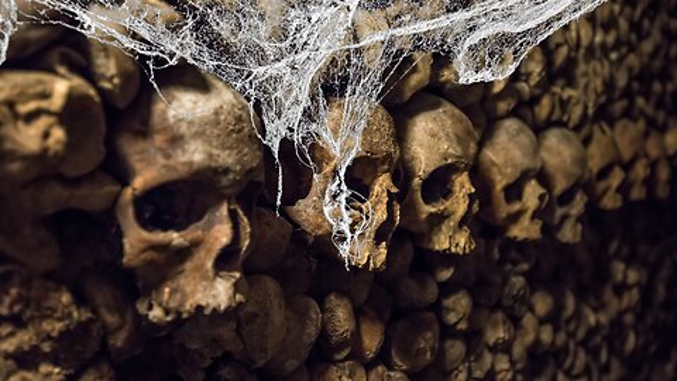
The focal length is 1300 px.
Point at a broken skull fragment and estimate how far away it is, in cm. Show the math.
Location: (186, 194)
Endpoints: (184, 315), (192, 69)
Apparent size = √((192 − 184)² + (315 − 69)²) = 246 px
Real size ≈ 16.5 cm
Depth = focal length × real size / apparent size = 1300 × 16.5 / 246 = 87.2 cm
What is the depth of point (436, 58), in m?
1.076
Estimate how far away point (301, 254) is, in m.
1.002
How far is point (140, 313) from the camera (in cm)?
88.8
